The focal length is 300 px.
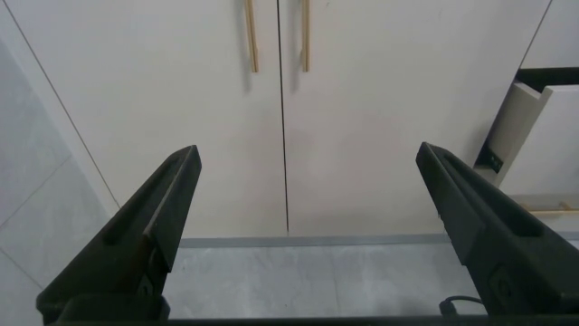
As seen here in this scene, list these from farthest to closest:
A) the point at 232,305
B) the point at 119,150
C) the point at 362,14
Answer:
the point at 232,305, the point at 119,150, the point at 362,14

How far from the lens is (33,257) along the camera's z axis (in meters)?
0.513

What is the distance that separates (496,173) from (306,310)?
52.9cm

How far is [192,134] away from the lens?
571mm

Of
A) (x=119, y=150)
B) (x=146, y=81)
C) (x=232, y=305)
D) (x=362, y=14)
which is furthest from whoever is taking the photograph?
(x=232, y=305)

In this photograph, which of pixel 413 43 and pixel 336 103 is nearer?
pixel 413 43

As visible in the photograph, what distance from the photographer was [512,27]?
1.460 feet

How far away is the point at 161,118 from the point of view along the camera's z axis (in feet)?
1.798

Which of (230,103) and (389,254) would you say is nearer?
(230,103)

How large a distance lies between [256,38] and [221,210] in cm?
40.7

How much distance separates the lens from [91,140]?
57.8 centimetres

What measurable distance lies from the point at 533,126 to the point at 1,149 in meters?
0.859

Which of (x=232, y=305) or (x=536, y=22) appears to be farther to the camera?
(x=232, y=305)

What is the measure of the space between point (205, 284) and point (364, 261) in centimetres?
44.3

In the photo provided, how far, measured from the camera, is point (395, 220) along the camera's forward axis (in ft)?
2.400

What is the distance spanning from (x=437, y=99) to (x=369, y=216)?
0.323 metres

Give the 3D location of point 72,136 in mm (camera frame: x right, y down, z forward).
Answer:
(-424, -66, 573)

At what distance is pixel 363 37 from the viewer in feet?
1.504

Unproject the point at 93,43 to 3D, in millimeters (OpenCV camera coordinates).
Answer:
(-310, -203, 463)

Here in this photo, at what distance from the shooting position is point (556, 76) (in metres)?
0.493

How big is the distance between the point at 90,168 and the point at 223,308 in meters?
0.456

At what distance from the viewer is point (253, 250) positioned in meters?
0.866

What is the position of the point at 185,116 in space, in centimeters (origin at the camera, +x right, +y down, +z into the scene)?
(-19.0, -9.9, 54.5)
